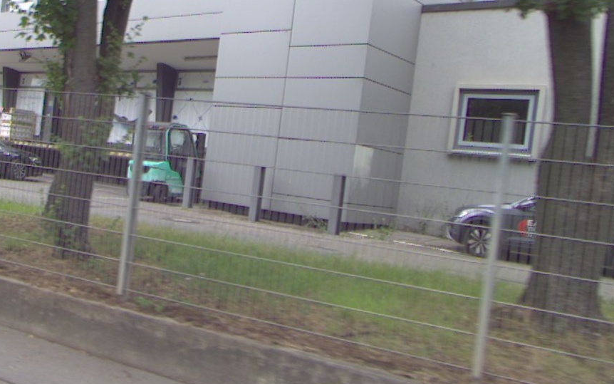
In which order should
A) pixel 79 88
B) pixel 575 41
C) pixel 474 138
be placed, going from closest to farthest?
pixel 575 41
pixel 79 88
pixel 474 138

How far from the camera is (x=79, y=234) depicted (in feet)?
19.6

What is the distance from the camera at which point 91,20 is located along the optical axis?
19.4 feet

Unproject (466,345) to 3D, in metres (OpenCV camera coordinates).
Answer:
(0.99, 0.95, 4.83)

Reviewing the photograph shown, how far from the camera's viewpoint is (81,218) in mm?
5852

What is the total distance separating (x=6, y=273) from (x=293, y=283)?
2.45 meters

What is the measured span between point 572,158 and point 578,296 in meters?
0.95

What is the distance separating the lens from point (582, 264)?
17.8 feet

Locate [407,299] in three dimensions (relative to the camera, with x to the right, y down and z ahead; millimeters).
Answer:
(808, 867, 6160)

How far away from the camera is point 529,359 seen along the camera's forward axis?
4.84 metres

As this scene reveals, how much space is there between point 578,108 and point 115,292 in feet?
11.6

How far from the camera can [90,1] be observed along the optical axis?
19.3 feet

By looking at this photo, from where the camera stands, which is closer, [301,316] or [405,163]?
[301,316]

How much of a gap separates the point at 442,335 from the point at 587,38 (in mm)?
2177

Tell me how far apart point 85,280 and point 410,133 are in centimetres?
1390

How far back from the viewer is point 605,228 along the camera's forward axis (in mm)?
5483

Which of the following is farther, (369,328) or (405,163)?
(405,163)

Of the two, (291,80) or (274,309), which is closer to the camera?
(274,309)

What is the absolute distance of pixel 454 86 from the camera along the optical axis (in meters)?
17.9

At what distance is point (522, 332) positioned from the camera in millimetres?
5305

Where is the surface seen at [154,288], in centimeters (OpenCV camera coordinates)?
(-119, 73, 540)

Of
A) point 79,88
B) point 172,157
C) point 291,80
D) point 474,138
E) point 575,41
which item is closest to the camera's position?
point 575,41

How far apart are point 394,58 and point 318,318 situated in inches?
520
